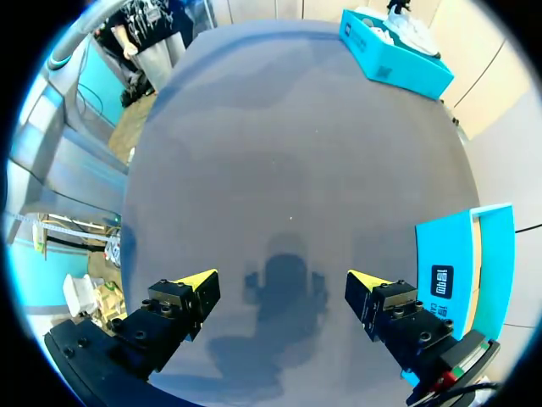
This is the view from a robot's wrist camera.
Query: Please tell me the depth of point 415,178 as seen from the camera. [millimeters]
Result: around 299 millimeters
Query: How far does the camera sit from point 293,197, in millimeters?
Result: around 296 millimeters
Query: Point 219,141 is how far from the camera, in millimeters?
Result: around 324 millimeters
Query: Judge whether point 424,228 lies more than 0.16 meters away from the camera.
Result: yes
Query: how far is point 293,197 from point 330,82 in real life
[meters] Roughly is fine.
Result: around 0.32 meters
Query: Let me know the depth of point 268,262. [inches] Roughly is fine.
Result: around 11 inches
